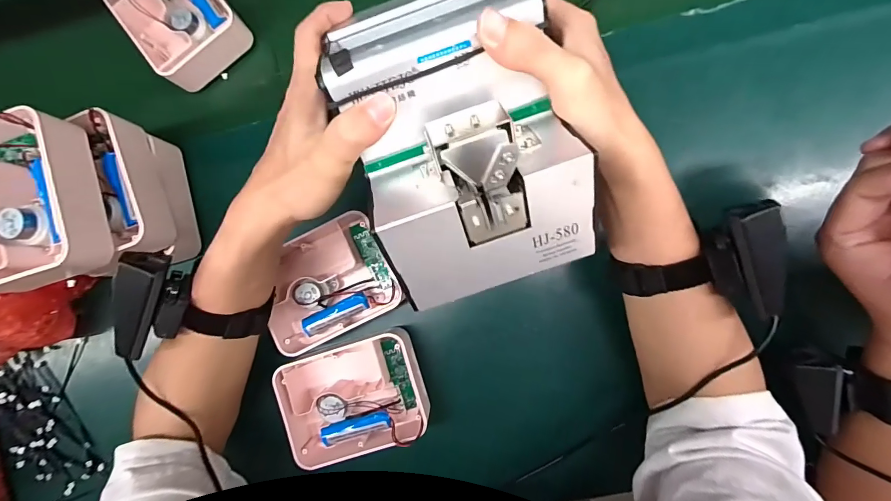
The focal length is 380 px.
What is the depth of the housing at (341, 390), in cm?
36.7
